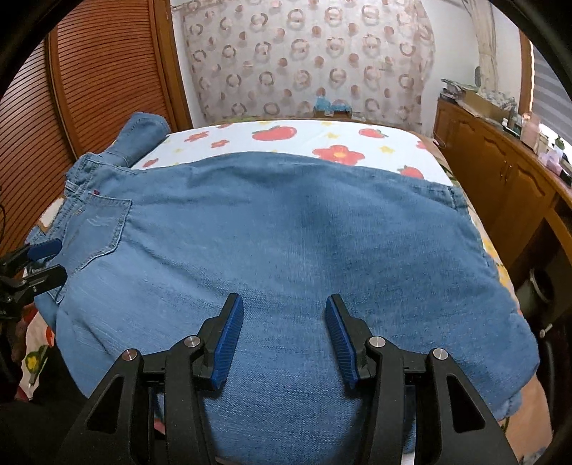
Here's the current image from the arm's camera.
depth of pixel (210, 114) relative to pixel (194, 267), how much more
Give it in cm. -> That's about 179.6 centimeters.
Depth estimate for pixel (121, 234), please. Give it in cm. -> Pixel (121, 234) sits about 17.9 centimeters away.
depth from camera for pixel (254, 57)
Give it in cm. -> That's 145.1 centimeters.
Compare the depth of pixel (393, 326) and the white sheet seen at (286, 138); which is closer to the camera? -> It's pixel (393, 326).
